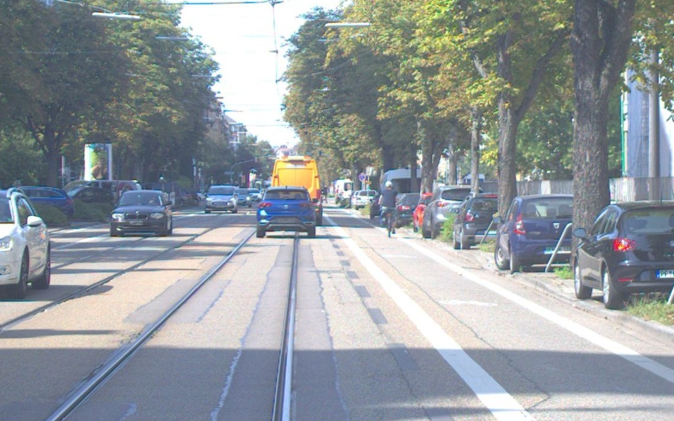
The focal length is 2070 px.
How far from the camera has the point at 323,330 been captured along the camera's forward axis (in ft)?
73.4

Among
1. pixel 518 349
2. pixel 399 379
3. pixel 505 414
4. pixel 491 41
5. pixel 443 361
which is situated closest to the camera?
pixel 505 414

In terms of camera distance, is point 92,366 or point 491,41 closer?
point 92,366

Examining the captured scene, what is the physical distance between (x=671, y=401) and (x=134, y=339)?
7014 mm

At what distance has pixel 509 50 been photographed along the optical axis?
164 ft

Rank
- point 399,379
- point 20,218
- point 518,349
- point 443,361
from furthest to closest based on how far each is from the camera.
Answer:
point 20,218, point 518,349, point 443,361, point 399,379

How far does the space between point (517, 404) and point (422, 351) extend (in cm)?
488

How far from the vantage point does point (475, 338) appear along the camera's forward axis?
21.7m

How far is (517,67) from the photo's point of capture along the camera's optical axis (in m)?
48.3

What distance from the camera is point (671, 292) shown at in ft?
89.6

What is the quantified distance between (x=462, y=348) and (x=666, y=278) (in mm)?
8062

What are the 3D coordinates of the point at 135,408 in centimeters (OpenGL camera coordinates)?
(-139, -135, -1428)

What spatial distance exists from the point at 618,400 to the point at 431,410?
1878 mm

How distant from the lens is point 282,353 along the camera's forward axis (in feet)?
62.9

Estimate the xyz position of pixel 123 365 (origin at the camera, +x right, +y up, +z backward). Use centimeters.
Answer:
(-184, -133, -1788)

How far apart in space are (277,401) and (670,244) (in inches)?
538

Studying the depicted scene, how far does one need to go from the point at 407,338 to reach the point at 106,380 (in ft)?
17.3

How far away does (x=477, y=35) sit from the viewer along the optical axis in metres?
49.8

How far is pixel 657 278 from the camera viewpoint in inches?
1081

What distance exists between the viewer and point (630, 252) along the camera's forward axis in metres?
27.4

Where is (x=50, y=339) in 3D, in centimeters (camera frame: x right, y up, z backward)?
(-285, -127, -2062)
